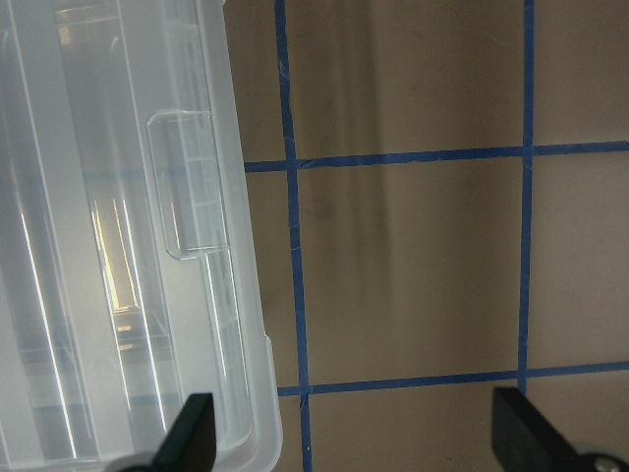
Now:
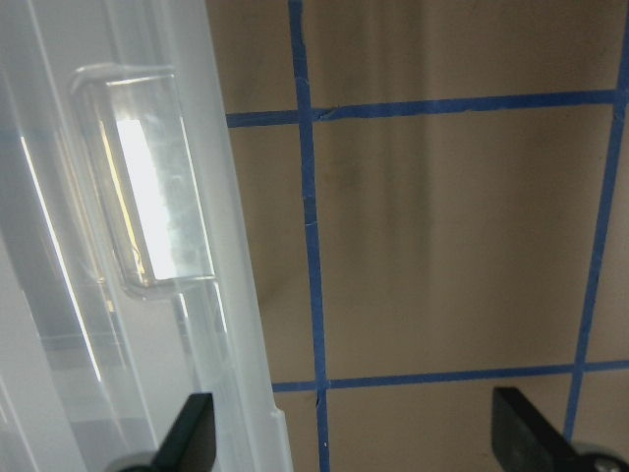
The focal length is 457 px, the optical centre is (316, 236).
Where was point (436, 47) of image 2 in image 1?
[387, 116]
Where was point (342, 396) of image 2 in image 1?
[322, 401]
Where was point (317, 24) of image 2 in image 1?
[300, 99]
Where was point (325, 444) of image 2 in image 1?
[308, 446]
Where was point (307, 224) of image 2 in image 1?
[292, 249]
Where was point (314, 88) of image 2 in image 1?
[298, 145]
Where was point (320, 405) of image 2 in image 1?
[304, 409]
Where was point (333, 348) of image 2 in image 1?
[314, 356]
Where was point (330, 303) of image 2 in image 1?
[311, 315]
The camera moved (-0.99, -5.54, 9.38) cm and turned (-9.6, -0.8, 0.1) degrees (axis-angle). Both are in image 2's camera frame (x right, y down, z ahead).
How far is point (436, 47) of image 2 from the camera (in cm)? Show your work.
Same point in image 1: (387, 116)
Lens distortion: small
Without the rotation = (387, 116) rotated by (9.6, 0.8, -0.1) degrees = (398, 29)
Parallax in x = 398 - 436 = -38 px
Pixels from centre = 398 - 316 = 82 px
Depth = (focal length * move right - pixels from centre * move ahead) / parallax = (457 * (-0.99) - 82 * 9.38) / (-38) = (-452.43 - 769.16) / (-38) = -1221.59 / (-38) = 32.1 cm
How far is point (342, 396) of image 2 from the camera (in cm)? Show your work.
Same point in image 1: (322, 401)
Lens distortion: small
Without the rotation = (322, 401) rotated by (9.6, 0.8, -0.1) degrees = (328, 319)
Parallax in y = 319 - 396 = -77 px
Pixels from centre = 319 - 236 = 83 px
Depth = (focal length * move down - pixels from centre * move ahead) / parallax = (457 * (-5.54) - 83 * 9.38) / (-77) = (-2531.78 - 778.54) / (-77) = -3310.32 / (-77) = 43.0 cm
